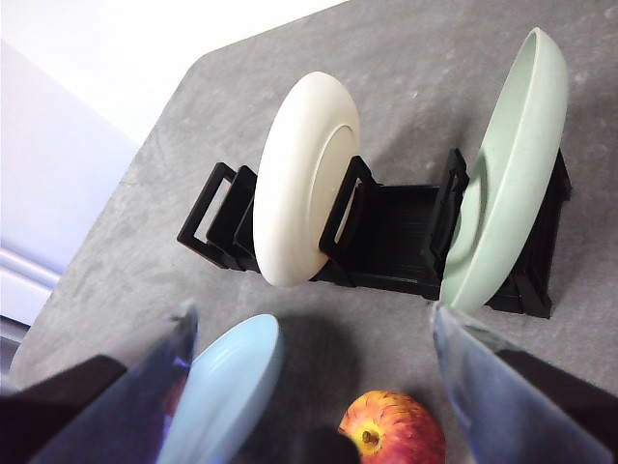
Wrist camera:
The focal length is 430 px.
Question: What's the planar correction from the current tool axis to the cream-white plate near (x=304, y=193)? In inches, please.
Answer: 0.3in left, then 0.9in down.

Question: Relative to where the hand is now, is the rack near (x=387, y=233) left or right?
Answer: Right.

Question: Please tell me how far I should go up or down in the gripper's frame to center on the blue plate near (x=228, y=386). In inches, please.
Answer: 7.4in down.

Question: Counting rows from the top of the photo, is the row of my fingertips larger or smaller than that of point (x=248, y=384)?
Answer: Smaller.

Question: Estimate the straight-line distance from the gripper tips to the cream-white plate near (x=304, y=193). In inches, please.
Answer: Approx. 8.2in.

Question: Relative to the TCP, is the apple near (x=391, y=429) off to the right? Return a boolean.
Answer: True

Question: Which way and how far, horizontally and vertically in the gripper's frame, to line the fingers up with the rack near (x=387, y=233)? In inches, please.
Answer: 2.9in right, then 3.6in down.

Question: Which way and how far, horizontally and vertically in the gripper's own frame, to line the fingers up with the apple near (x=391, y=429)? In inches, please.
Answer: 1.9in right, then 6.0in down.

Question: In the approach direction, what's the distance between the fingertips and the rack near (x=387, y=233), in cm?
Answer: Approx. 29.9cm.

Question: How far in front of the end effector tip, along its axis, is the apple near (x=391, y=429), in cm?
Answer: Approx. 10.5cm.

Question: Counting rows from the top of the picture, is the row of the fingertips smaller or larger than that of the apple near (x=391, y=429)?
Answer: Smaller.

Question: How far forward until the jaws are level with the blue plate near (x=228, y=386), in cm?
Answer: Approx. 18.7cm.

